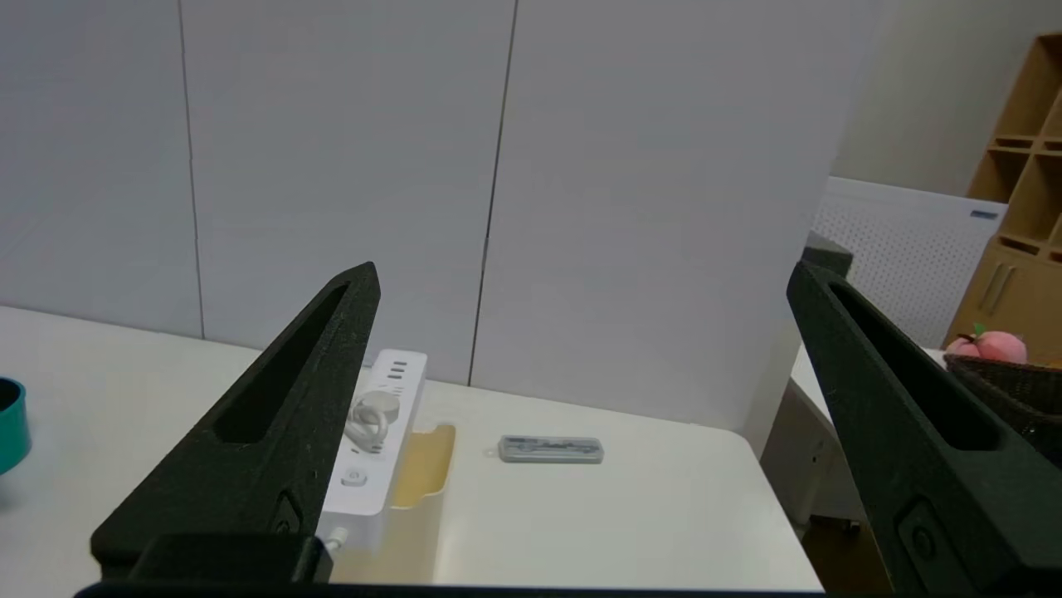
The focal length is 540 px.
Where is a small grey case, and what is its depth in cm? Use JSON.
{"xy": [521, 449], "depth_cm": 64.4}
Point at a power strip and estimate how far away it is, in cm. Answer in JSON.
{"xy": [352, 522], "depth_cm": 34.1}
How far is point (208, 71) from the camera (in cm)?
65.7
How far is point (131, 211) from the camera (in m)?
0.73
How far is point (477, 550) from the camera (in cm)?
51.0
